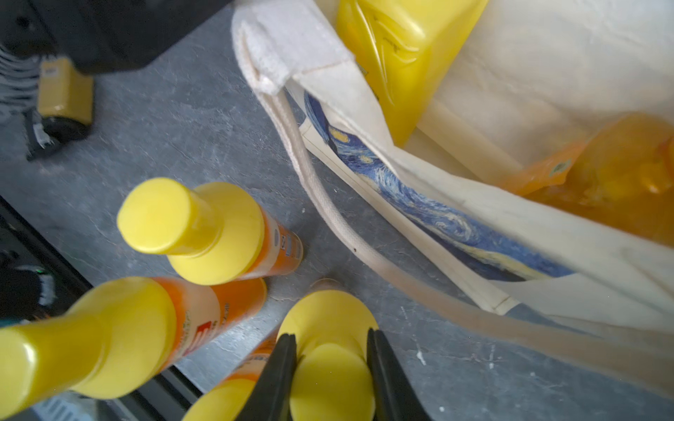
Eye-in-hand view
From the camera, the spot at pixel x=438, y=325 is more distant than the spot at pixel x=481, y=99 by 5.7 cm.
The z-distance from the camera to the spot at pixel x=90, y=122 is 36.3 cm.
The straight-line distance between the spot at pixel x=153, y=133 and the spot at pixel x=374, y=171 is 36.5 cm.
The spot at pixel x=438, y=325 and the spot at pixel x=296, y=291 sit about 18.6 cm from each other.
Relative to the camera, the spot at pixel x=427, y=338 sits at a depth of 29.5 cm.
The distance from the camera to the spot at pixel x=153, y=133 comes out to 36.5 cm.
The spot at pixel x=374, y=171 appears at a camera distance of 18.7 cm.
